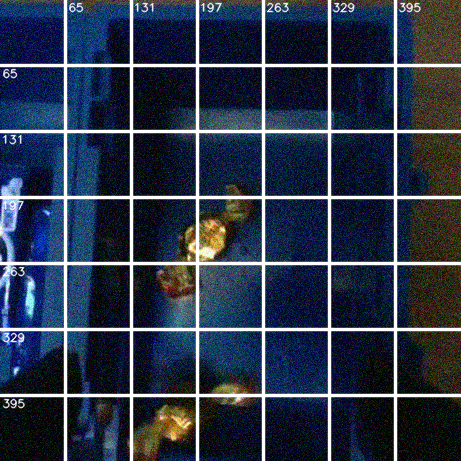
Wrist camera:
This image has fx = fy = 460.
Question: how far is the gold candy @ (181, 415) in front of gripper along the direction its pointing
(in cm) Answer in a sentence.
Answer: The approach-axis offset between the TCP and the gold candy @ (181, 415) is 5.2 centimetres.

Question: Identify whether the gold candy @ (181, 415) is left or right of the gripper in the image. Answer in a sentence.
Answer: With the gripper as reference, the gold candy @ (181, 415) sits to the left.

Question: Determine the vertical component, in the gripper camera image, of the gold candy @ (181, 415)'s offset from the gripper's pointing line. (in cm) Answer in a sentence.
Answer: Measured in the wrist cam image, the gold candy @ (181, 415)'s vertical distance from the end effector's aim line is 8.8 centimetres down.

